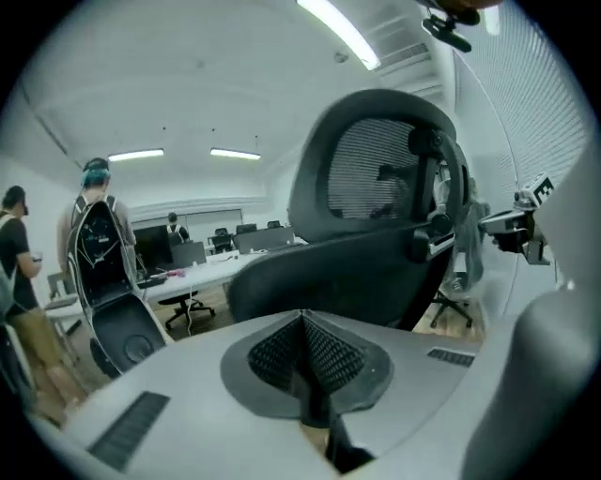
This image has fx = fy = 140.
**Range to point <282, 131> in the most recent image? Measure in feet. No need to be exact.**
10 ft

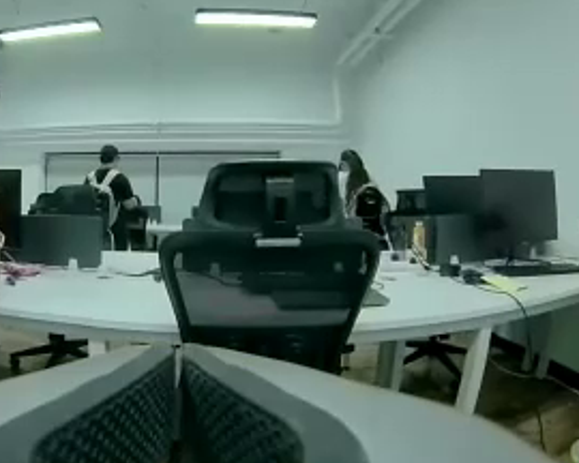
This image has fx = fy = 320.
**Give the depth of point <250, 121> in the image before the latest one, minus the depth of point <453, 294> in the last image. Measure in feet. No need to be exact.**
4 ft

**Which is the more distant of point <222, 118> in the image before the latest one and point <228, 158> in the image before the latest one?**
point <228, 158> in the image before the latest one

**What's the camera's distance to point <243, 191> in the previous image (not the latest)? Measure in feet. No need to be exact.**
14 ft

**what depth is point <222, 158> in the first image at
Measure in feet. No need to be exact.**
12 ft

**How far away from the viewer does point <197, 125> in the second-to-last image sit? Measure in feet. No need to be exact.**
7 ft

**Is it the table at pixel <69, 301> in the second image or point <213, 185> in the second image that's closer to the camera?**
point <213, 185> in the second image

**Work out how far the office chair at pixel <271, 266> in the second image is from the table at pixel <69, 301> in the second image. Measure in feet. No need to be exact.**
2 ft

